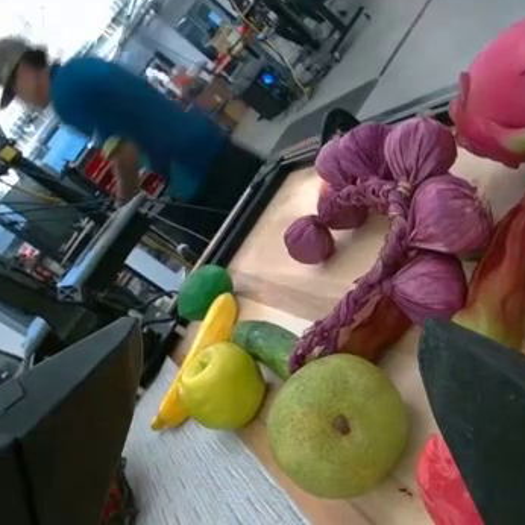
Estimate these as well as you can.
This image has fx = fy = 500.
From the green fruit near (337, 416), which vertical direction in the image leads to the red pepper near (380, 326)? Say up or down.
up
To get to the red pepper near (380, 326) in this view, which way must the cucumber near (266, 340) slide, left or right?
right
If a person carried the green fruit near (337, 416) to the cucumber near (266, 340), would they be moving it farther from the camera or closer to the camera?
farther
Quick one: left or right to back the gripper off from the green fruit near (337, 416)?
left
gripper goes 30 cm forward, fingertips past the red pepper near (380, 326)? Reply YES or NO.
YES
